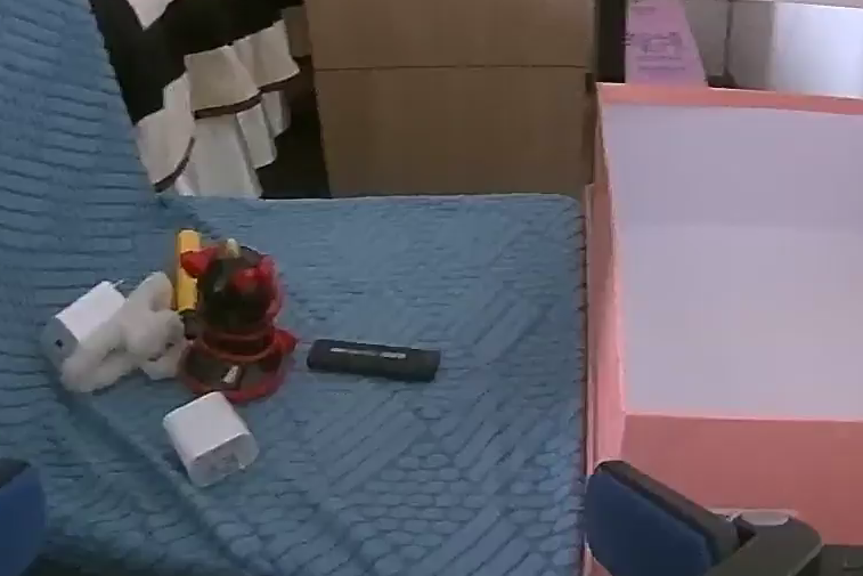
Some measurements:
**If the photo were mistakenly rotated 180 degrees and then flipped top-to-bottom, which side of centre would the white fluffy toy be on, left or right?**
right

**Suppose the image is cut down the middle and the two halves trade places. Would the red-and-black figurine then sit in the right-hand half?**
yes

**Which side edge, right or left, would the white fluffy toy leave the frame through if it took the longest horizontal path out?**
right

**If you spun the picture half a turn, which of the white plug charger or the red-and-black figurine would sit higher in the frame?**
the white plug charger

